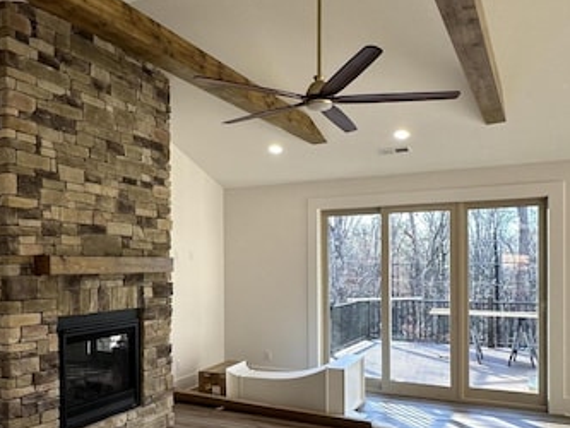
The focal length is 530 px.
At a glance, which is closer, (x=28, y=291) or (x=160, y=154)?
(x=28, y=291)

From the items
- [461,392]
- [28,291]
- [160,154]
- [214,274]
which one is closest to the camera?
[28,291]

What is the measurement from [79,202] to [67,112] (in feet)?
2.12

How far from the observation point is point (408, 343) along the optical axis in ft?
20.6

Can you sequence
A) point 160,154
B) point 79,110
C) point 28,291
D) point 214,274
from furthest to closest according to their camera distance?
point 214,274, point 160,154, point 79,110, point 28,291

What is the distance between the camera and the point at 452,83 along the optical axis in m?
4.62

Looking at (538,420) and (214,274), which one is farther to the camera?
(214,274)

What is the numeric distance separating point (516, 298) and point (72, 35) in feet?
16.5

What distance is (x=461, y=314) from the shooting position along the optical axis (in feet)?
19.8

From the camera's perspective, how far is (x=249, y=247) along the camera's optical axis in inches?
280

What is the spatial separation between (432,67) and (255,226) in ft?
11.0

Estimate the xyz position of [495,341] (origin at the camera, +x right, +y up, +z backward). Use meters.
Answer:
(2.29, -1.42, -5.94)

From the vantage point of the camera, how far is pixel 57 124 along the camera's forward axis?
3.64 meters

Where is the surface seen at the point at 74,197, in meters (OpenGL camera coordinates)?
(-1.53, 0.11, -3.73)

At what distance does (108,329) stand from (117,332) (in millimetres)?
132

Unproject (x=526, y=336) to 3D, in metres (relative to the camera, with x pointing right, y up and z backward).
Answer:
(2.56, -1.34, -5.84)

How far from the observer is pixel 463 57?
3705 millimetres

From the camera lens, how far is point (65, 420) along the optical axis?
11.8 ft

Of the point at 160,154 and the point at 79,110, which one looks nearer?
the point at 79,110

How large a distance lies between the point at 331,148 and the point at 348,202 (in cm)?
93

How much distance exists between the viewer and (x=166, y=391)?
469cm

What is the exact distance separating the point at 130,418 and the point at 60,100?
2592 millimetres

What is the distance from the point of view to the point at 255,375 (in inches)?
215
